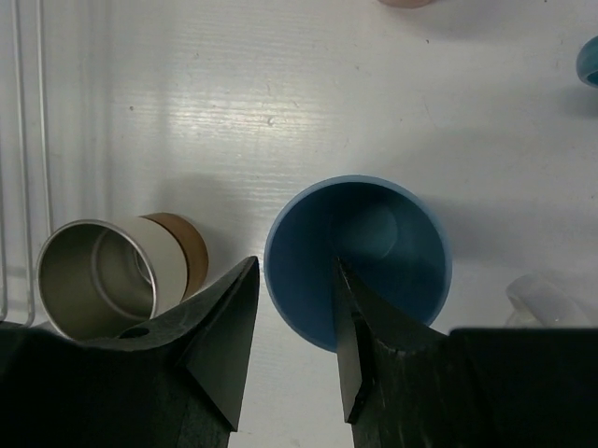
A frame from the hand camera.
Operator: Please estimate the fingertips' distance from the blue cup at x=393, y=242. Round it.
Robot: It's 4 inches.
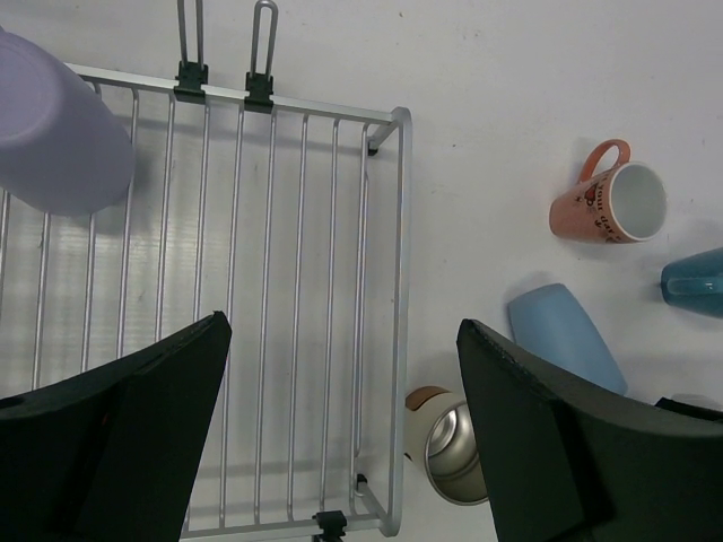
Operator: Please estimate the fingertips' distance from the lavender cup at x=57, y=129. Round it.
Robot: It's 7 inches.
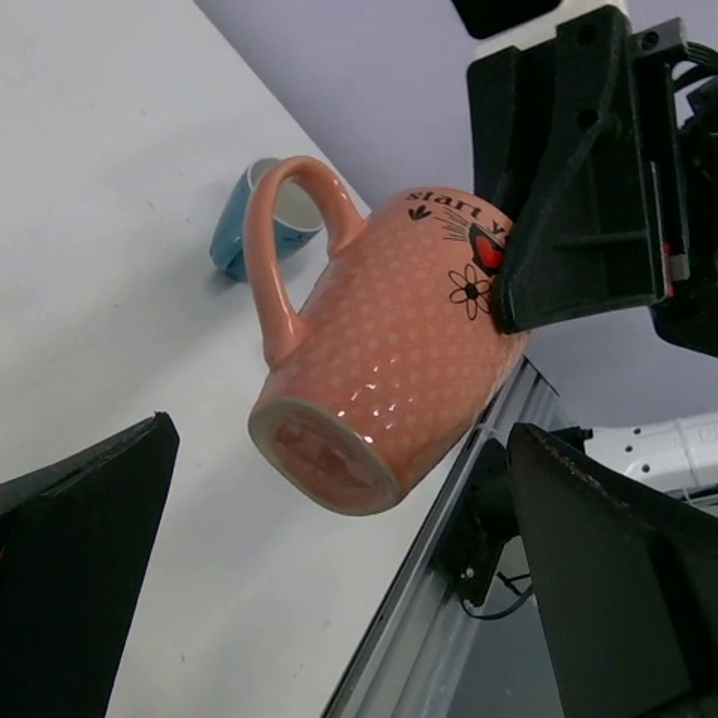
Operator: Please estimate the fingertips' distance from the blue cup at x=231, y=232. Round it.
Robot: It's 16 inches.
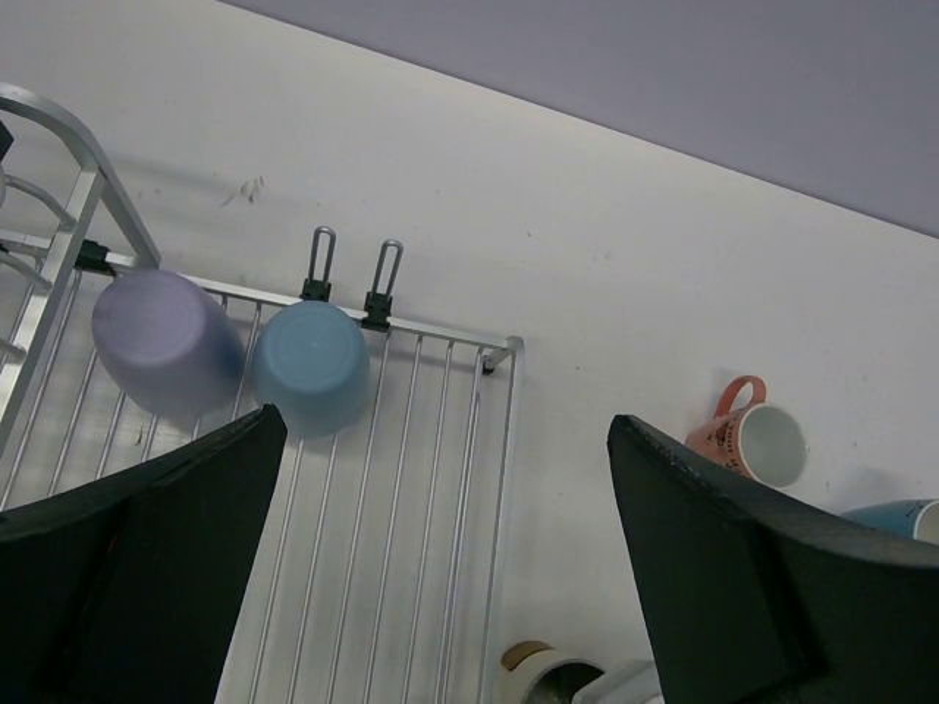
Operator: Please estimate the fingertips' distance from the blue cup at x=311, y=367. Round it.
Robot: It's 7 inches.
